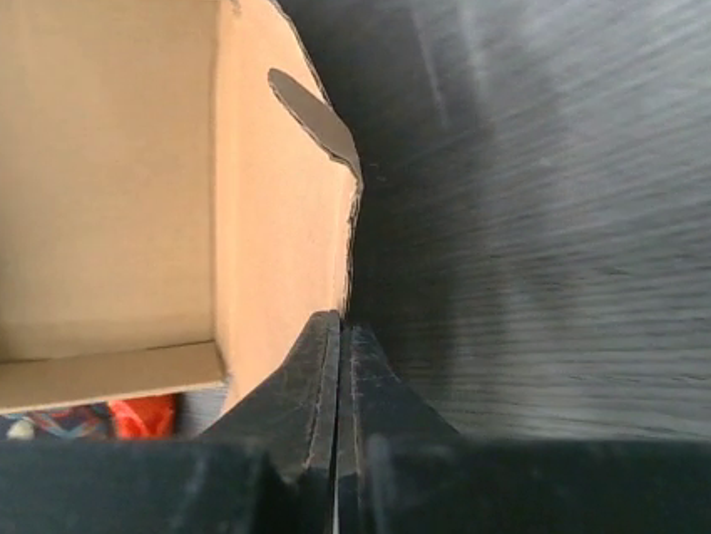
- Depth of the spot at pixel <372, 385> from the viewer? (Unit: mm)
- 101 millimetres
- I need to know which of the spot at pixel <306, 392> and the spot at pixel <599, 226> is farther from the camera.
- the spot at pixel <599, 226>
- In this photo, does the spot at pixel <179, 374> lie less than 200 millimetres from the point the shot was taken from? Yes or no?
- no
- camera to the spot at pixel <225, 245> distance pls
(Unit: mm)
- 294 millimetres
- Check if the spot at pixel <330, 349> is closer to camera than the spot at pixel <367, 295>. Yes or no?
- yes
